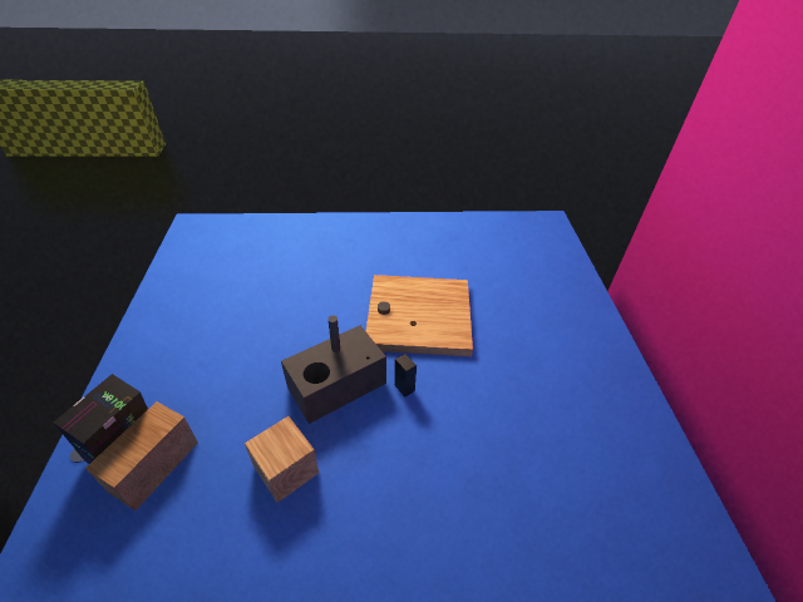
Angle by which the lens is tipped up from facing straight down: 46 degrees
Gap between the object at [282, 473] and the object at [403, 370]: 13.9 centimetres
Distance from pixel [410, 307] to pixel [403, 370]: 14.8 centimetres
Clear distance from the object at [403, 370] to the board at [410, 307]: 4.6 centimetres
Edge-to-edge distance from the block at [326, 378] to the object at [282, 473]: 2.5 centimetres
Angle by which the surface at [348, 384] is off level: 89 degrees
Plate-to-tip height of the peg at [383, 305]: 0.9 centimetres
